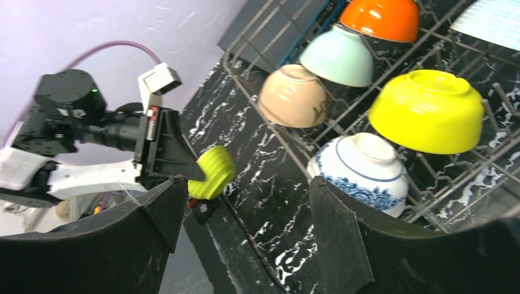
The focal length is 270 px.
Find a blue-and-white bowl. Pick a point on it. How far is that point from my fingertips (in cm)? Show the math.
Where the fingertips would meet: at (246, 181), depth ≈ 14.9 cm
Blue-and-white bowl: at (356, 162), depth ≈ 27.4 cm
Ahead = object depth − fingertip depth = 27.4 − 14.9 = 12.5 cm
Right of the fingertips ≈ 10.7 cm
Down from the fingertips ≈ -0.5 cm
Distance = √(ahead² + right² + down²) = √(12.5² + 10.7² + (-0.5)²) = 16.5 cm
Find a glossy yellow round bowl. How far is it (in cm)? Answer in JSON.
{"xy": [427, 109], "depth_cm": 25.3}
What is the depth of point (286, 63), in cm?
57.9
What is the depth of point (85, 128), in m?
0.379
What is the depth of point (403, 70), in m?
0.440
